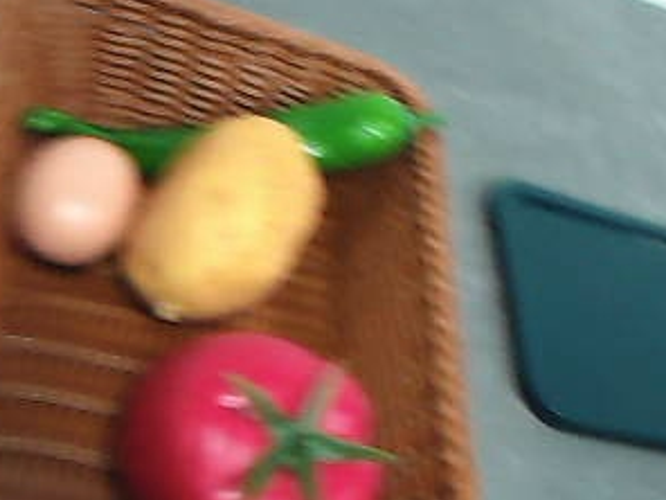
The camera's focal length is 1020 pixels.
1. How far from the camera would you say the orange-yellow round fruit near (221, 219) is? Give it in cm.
36.9 cm.
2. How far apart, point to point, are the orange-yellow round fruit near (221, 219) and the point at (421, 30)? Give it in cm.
32.0 cm.
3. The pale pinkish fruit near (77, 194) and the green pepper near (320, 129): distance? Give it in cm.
11.5 cm.
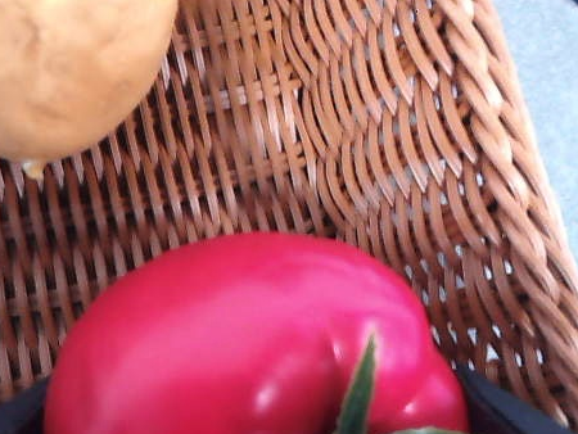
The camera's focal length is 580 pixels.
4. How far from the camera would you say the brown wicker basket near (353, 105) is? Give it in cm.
15.8 cm.
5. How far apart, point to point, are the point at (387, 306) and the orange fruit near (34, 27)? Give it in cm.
8.4 cm.
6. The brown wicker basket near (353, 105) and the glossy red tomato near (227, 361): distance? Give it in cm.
9.4 cm.
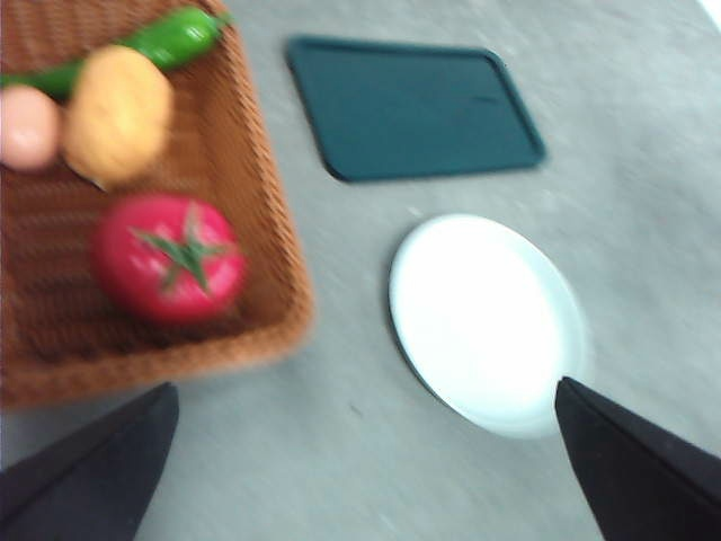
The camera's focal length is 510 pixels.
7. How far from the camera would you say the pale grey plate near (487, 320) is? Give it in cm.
44.2 cm.
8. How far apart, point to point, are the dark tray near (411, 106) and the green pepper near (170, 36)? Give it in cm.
24.2 cm.
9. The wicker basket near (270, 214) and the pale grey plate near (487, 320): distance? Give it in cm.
21.2 cm.
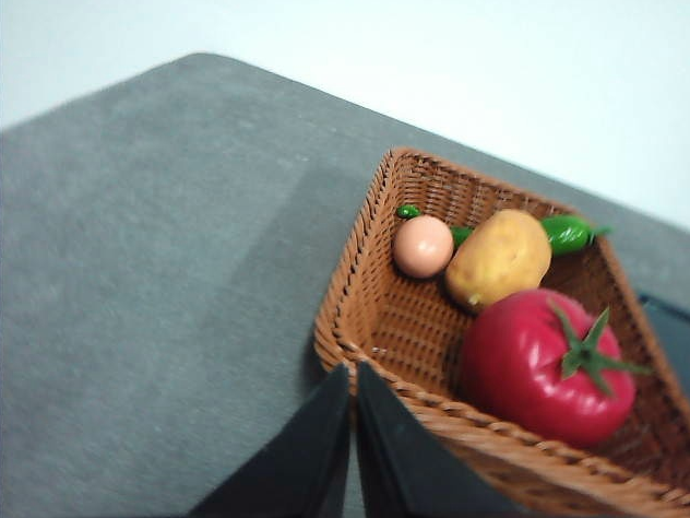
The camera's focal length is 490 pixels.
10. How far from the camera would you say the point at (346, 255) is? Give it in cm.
26.8 cm.
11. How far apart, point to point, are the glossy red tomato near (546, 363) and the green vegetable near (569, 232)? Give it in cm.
19.9 cm.
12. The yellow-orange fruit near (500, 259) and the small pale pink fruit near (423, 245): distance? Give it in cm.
5.3 cm.
